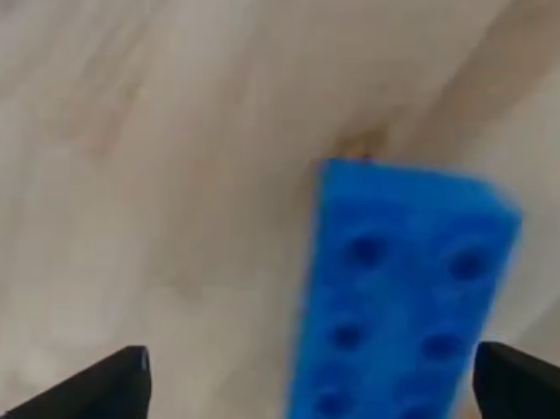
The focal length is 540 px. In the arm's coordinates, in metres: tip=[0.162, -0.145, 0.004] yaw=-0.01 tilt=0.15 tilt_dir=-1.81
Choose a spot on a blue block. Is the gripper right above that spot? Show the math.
Blue block: at (399, 338)
Where the gripper would land: (310, 370)
Error right in the image ≈ 0.016 m
Error up in the image ≈ 0.013 m
Image right, in the arm's axes = (cos(yaw), sin(yaw)) = (cos(-0.01), sin(-0.01)) = (1.000, -0.010)
Image up, in the arm's axes = (-sin(yaw), cos(yaw)) = (0.010, 1.000)
Move = error right × image right + error up × image up = 0.016 × (1.000, -0.010) + 0.013 × (0.010, 1.000) = (0.016, 0.013) m
Goal = tip + move = (0.162, -0.145) + (0.016, 0.013) = (0.178, -0.132) m
Length of the move = √(0.016² + 0.013²) = 0.021 m
Lined up (within 0.02 m)? 0.021 ≥ 0.02, so no
